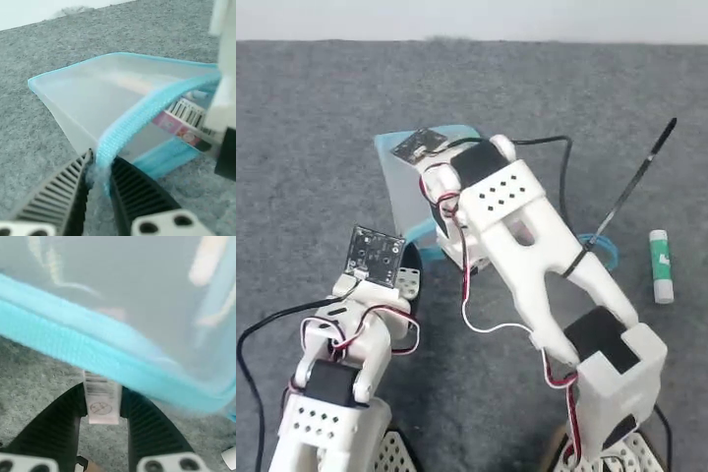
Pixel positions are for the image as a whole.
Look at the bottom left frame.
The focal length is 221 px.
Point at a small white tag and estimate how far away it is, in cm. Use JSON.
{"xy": [100, 403], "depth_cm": 11.4}
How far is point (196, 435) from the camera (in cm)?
24.2
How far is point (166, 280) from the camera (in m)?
0.14
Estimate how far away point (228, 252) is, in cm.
14.5
